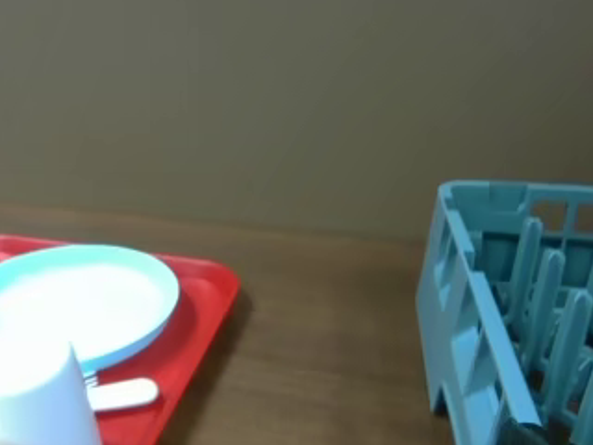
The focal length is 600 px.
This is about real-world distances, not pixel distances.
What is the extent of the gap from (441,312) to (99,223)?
1.323 ft

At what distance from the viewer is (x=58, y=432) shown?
0.935ft

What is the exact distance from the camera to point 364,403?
15.88 inches

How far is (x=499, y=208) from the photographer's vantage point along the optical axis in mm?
494

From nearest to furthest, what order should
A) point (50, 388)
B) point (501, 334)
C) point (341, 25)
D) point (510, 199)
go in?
point (50, 388)
point (501, 334)
point (510, 199)
point (341, 25)

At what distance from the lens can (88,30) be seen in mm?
606

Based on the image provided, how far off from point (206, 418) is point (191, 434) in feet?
0.054

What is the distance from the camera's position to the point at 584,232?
500 mm

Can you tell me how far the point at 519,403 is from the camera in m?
0.256

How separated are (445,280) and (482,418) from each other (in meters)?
0.136

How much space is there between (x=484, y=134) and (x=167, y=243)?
1.066 feet

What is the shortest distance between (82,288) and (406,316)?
10.93 inches

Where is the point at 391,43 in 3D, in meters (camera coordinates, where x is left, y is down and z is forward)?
(-0.086, -0.165, 0.571)

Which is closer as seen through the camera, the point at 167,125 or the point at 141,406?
the point at 141,406

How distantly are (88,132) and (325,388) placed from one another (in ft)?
1.334

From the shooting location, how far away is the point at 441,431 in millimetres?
384

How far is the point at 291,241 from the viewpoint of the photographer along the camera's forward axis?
2.060 feet

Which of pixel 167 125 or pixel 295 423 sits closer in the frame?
pixel 295 423

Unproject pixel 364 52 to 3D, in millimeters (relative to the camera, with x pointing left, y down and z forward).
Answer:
(-61, -159, 578)

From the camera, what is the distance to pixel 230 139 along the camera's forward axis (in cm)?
62.9

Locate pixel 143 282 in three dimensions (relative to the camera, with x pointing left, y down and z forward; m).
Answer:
(0.134, 0.053, 0.513)

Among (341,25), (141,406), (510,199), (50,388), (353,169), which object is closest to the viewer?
(50,388)

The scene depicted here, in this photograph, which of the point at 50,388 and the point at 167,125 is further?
the point at 167,125
